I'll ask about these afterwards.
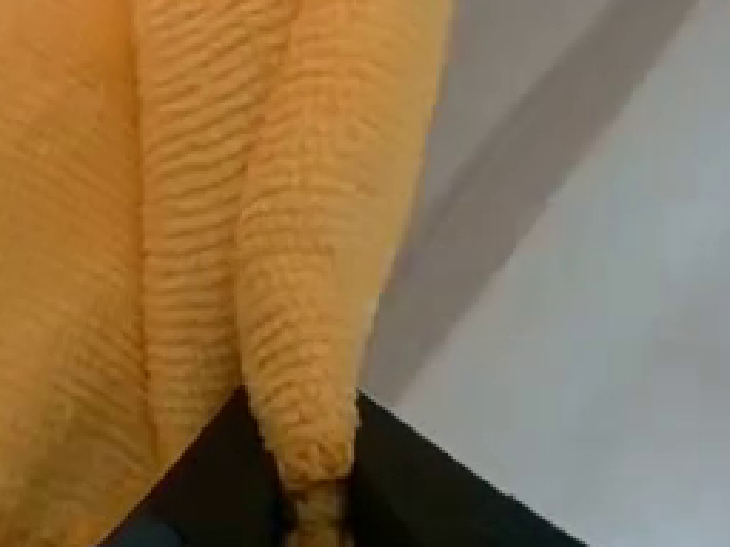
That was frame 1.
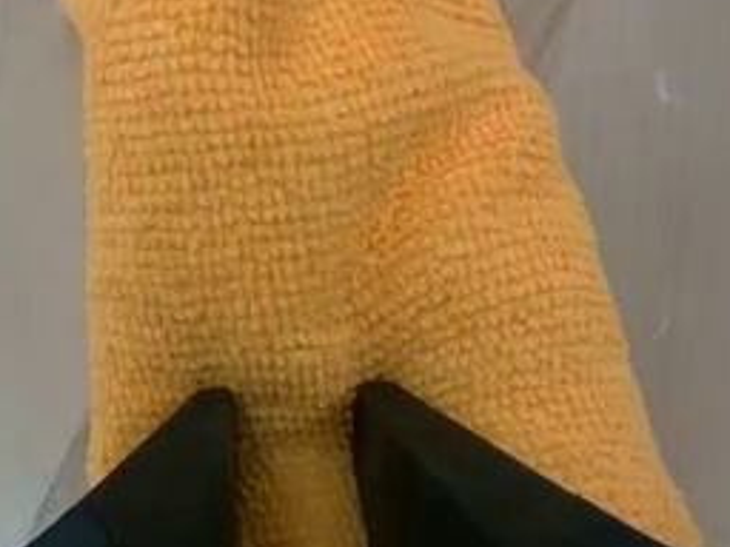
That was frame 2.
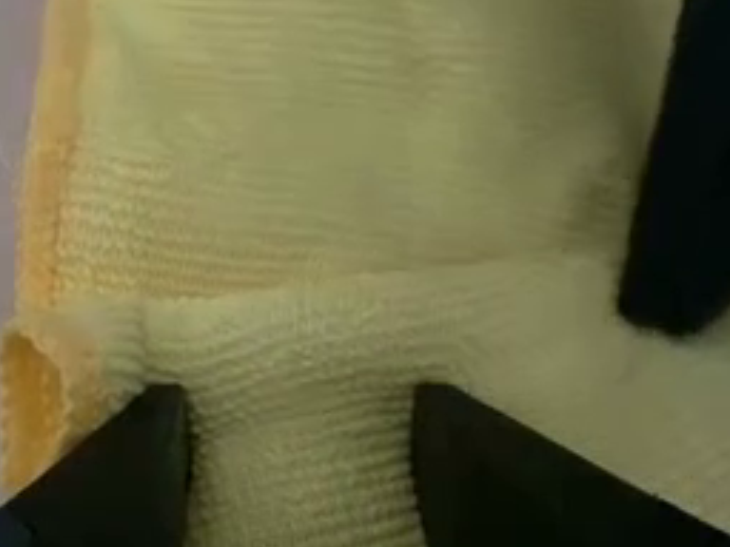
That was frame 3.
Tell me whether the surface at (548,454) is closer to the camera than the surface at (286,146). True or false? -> True
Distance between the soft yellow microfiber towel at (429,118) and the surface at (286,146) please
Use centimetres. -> Around 2.0cm
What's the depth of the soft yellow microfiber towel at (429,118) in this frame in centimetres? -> Around 12.8cm
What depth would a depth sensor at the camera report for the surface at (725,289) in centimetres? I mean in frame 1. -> Around 17.3cm
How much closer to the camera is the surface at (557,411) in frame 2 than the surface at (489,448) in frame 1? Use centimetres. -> 3.6cm
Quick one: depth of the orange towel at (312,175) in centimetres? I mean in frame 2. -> Around 10.8cm
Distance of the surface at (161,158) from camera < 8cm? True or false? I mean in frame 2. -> False
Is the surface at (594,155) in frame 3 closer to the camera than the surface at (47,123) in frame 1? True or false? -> False
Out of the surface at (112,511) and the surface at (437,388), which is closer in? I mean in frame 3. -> The surface at (112,511)
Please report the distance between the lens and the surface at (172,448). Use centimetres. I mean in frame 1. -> Around 10.5cm
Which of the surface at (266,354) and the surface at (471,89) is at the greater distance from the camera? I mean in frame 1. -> The surface at (471,89)
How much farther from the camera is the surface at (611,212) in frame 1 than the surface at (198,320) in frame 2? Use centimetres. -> 5.7cm
